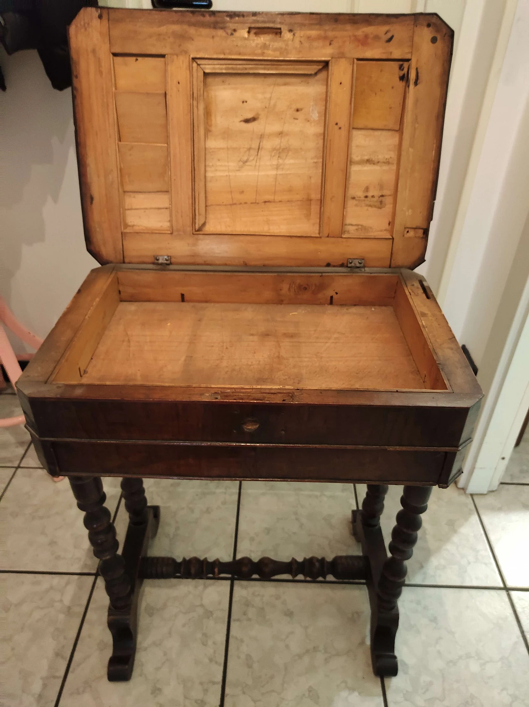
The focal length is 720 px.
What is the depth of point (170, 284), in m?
1.112
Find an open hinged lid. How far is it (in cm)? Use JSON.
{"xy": [259, 135], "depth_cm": 106.2}
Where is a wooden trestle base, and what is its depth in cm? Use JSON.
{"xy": [313, 570], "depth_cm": 129.0}
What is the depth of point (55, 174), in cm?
147.2
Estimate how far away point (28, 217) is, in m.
1.540
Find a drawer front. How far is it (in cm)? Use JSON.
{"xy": [249, 423], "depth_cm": 87.4}
